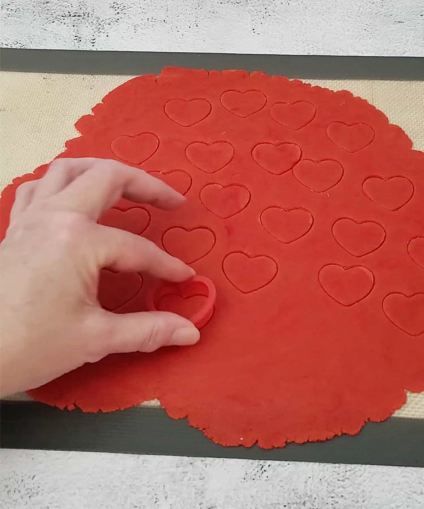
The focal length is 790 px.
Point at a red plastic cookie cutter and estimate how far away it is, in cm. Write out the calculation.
Pixel: (186, 292)
Edge pixels: (148, 290), (214, 301)
Apparent span = sqrt((214 - 148)**2 + (301 - 290)**2) = 67 px
Real span ~ 4.0 cm
Depth = focal length * real span / apparent span = 790 * 4.0 / 67 = 47.2 cm
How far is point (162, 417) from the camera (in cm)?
45.1
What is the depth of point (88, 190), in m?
0.439
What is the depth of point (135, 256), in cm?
43.4
